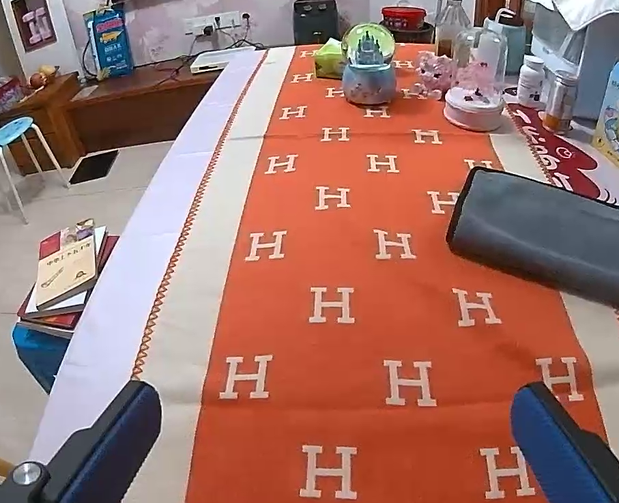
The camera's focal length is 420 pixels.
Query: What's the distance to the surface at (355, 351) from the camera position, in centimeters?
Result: About 38.8 cm
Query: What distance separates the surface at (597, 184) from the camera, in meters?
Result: About 0.545 m
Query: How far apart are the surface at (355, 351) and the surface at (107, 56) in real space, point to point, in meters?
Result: About 2.549 m
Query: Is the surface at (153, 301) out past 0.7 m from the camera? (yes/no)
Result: No
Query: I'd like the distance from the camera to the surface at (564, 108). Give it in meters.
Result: About 0.620 m
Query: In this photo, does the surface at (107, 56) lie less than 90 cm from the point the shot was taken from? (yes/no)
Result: No
